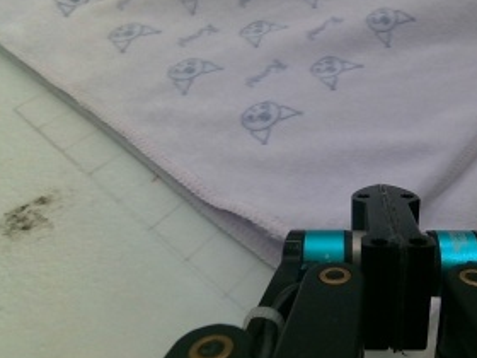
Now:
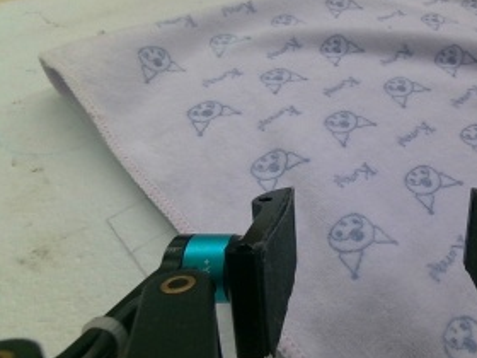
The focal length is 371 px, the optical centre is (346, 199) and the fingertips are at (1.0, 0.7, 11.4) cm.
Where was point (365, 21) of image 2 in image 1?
out of view
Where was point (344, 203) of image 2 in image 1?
[256, 93]
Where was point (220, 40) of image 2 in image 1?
out of view
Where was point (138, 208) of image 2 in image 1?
[43, 98]
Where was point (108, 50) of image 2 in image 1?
out of view
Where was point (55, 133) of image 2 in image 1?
out of view
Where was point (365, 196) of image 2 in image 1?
[274, 86]
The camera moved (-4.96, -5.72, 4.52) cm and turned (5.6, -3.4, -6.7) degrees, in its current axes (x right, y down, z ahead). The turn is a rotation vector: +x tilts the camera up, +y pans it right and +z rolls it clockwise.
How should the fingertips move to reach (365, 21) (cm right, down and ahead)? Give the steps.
Match in image 1: out of view, so can't triangulate
Depth ≈ 31.2 cm
Right of the camera = (x - centre x) × depth / focal length = (365 - 346) × 31.2 / 371 = 1.6 cm
Down from the camera = (y - centre y) × depth / focal length = (21 - 199) × 31.2 / 371 = -15.0 cm
Offset = (right, down, depth) - fingertips = (1.6, -15.0, 31.2) - (1.0, 0.7, 11.4) = (0.6, -15.7, 19.8) cm
Would closing now pinch that exact spot? no
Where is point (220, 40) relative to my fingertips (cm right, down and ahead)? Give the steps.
Match in image 1: out of view, so can't triangulate
Depth ≈ 26.4 cm
Right of the camera = (x - centre x) × depth / focal length = (220 - 346) × 26.4 / 371 = -9.0 cm
Down from the camera = (y - centre y) × depth / focal length = (40 - 199) × 26.4 / 371 = -11.3 cm
Offset = (right, down, depth) - fingertips = (-9.0, -11.3, 26.4) - (1.0, 0.7, 11.4) = (-10.0, -12.0, 15.0) cm
Would closing now pinch that exact spot? no
